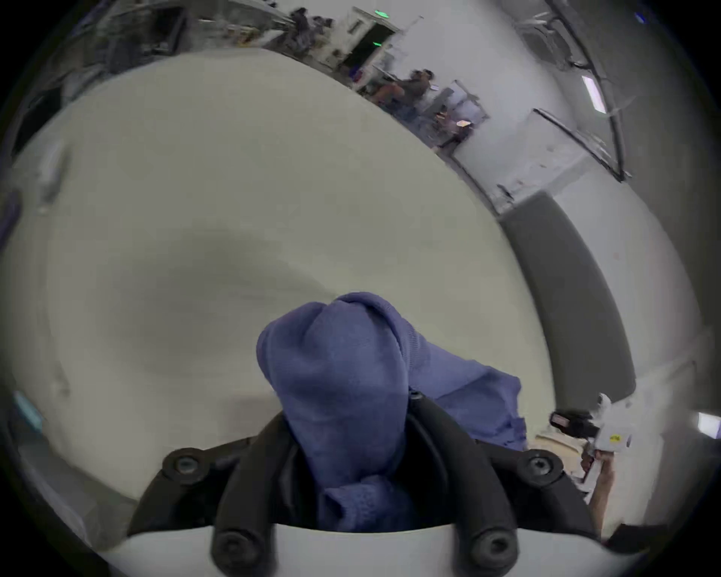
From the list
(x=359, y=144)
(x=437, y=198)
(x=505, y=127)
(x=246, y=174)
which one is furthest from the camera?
(x=505, y=127)

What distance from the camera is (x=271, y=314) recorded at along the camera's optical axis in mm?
174

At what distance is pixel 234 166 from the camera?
0.21 meters

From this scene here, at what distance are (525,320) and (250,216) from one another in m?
0.95

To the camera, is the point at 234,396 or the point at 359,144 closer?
the point at 234,396

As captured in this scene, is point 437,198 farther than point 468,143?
No

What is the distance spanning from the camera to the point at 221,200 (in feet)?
0.60

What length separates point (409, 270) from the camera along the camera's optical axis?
0.32m

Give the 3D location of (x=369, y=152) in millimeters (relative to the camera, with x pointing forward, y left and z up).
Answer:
(449, -21, 330)

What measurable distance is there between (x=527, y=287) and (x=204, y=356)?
1493 millimetres

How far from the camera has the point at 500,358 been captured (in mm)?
407

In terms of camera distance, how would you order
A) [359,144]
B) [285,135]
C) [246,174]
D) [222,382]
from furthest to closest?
1. [359,144]
2. [285,135]
3. [246,174]
4. [222,382]

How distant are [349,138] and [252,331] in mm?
476

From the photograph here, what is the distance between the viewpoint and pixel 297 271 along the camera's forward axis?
20.5 cm

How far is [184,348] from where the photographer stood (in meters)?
0.12

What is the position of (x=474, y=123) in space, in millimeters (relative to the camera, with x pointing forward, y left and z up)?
(4878, -3646, 5318)

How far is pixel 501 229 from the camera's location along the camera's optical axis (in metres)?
1.34

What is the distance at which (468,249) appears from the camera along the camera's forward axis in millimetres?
550

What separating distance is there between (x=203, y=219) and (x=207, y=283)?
0.226 feet

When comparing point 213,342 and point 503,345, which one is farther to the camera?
point 503,345

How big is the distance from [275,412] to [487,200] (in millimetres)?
8455

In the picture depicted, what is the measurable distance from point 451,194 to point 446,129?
703.8 centimetres

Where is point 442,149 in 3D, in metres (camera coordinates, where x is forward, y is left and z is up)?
(5.936, -2.785, 4.742)
